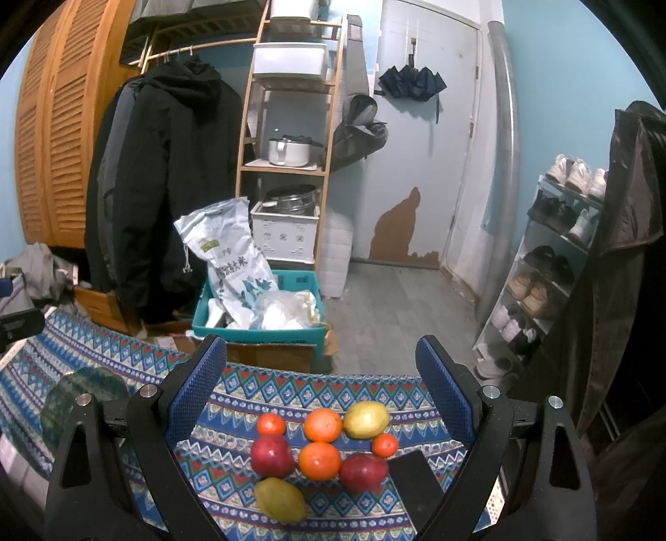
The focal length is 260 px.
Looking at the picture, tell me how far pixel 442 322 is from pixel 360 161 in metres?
0.945

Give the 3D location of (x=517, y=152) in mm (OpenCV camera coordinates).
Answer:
(1070, -640, 995)

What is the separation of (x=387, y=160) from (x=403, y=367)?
1.215m

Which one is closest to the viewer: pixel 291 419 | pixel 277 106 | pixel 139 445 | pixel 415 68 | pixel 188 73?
pixel 139 445

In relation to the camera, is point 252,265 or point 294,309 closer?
point 294,309

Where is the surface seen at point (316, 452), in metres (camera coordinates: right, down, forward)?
(-0.009, 0.271, 0.311)

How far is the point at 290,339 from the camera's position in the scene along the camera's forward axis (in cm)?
63.6

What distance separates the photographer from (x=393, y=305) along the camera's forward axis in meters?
1.389

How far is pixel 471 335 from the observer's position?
1.201m

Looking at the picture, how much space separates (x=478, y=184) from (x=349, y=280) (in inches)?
43.14

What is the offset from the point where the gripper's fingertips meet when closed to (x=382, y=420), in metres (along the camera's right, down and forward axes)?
(0.099, 0.213, 0.234)

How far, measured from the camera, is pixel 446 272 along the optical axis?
1.770 metres

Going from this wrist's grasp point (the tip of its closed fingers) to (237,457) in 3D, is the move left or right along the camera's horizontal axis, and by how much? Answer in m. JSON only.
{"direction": "left", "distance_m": 0.137}

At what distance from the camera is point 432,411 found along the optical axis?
41.7 cm

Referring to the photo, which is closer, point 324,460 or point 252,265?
point 324,460

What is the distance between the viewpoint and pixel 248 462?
0.315m

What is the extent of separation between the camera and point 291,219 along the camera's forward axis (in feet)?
2.646

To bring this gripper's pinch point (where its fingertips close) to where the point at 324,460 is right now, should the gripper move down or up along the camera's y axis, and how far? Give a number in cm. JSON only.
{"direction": "down", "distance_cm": 24.4}

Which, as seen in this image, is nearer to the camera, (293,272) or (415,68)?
(293,272)

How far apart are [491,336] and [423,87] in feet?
4.590

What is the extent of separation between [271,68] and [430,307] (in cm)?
140.7

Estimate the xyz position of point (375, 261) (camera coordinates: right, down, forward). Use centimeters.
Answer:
(38.5, -5.6, 183.2)

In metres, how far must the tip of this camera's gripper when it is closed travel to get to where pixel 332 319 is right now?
1.126

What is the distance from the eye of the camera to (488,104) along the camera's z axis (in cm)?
116.3

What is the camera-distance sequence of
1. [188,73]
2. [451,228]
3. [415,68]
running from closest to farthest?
[188,73] → [415,68] → [451,228]

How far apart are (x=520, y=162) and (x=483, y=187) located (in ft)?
1.253

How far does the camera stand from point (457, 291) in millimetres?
1599
